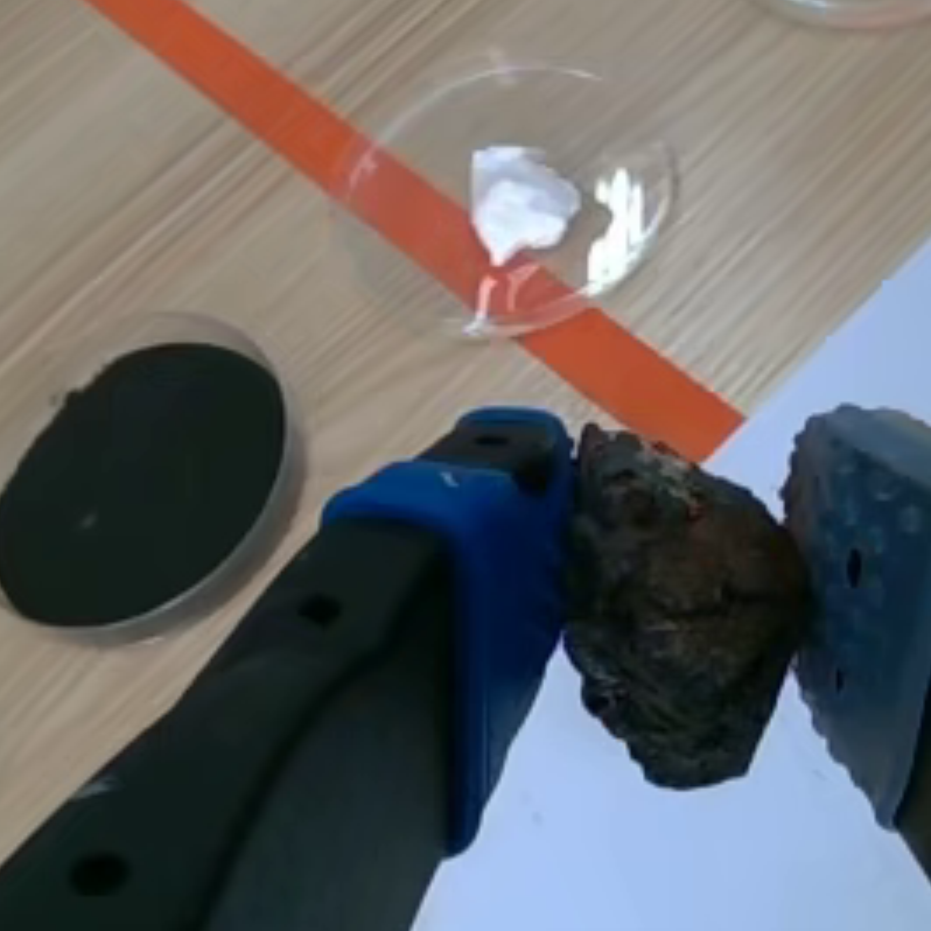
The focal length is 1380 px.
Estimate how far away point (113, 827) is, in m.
0.08
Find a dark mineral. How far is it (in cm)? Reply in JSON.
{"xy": [691, 589], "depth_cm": 13.3}
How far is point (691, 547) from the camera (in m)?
0.13
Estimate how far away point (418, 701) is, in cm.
10.7
